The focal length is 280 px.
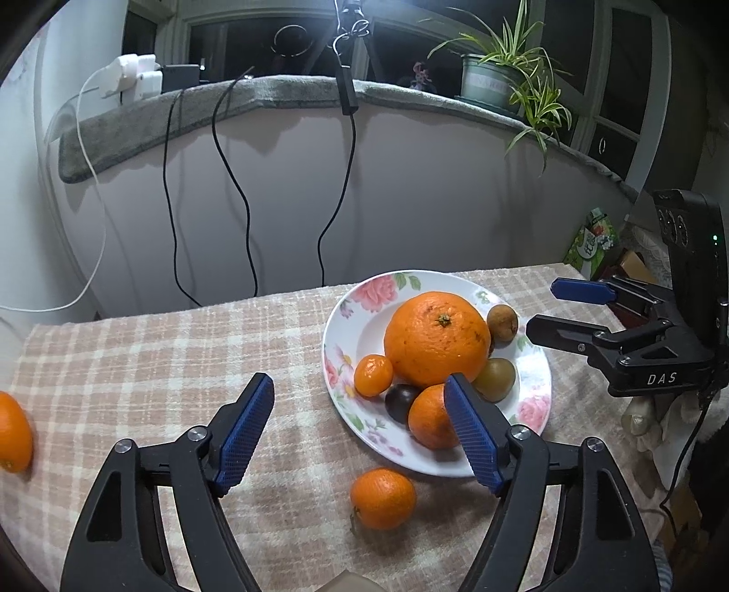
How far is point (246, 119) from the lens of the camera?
10.56 inches

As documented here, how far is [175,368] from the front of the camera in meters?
0.180

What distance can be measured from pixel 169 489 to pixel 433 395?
0.576ft

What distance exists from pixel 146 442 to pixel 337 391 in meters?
0.143

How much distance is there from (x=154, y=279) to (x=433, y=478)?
1.522 feet

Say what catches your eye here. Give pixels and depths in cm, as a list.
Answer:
- loose mandarin (383, 497): 11.4 cm
- checked table (160, 346): 18.9 cm
- floral plate (533, 364): 19.0 cm

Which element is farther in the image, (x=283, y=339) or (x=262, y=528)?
(x=283, y=339)

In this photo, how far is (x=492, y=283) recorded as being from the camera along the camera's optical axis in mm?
310

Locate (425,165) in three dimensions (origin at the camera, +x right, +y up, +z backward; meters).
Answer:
(0.103, 0.213, -0.390)

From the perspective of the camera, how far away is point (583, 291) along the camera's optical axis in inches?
7.10

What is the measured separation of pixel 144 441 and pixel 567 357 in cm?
38.7

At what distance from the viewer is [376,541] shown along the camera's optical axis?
0.119 m

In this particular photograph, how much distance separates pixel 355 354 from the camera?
0.193 m

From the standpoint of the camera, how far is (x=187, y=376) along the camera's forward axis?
17.8 cm

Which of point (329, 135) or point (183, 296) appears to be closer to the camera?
point (329, 135)

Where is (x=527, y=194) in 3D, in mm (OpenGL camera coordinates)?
(356, 229, -485)

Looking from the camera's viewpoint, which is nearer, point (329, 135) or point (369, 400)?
point (369, 400)

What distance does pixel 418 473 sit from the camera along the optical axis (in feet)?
0.501
